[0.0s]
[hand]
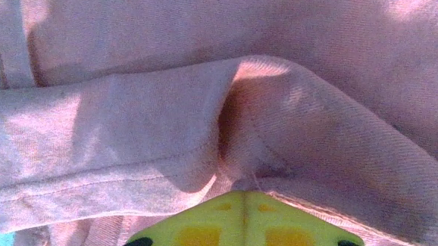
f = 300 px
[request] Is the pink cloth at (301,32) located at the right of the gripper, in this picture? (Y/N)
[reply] Y
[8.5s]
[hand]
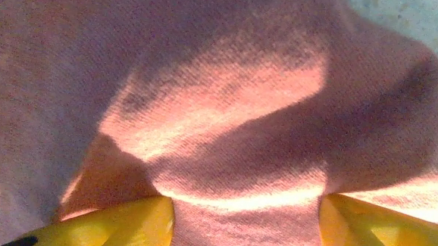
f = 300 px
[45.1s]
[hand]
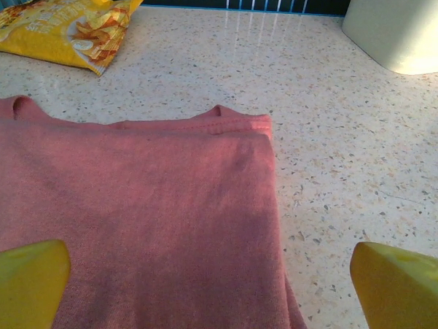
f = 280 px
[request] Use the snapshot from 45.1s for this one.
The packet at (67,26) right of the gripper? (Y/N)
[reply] N
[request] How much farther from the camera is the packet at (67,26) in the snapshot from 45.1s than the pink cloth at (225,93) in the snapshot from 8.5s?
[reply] 0.225 metres
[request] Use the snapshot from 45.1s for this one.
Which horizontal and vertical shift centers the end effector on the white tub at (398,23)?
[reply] right: 0.181 metres; up: 0.062 metres
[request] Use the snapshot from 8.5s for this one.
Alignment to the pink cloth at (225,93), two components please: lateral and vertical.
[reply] left: 0.004 metres; up: 0.044 metres
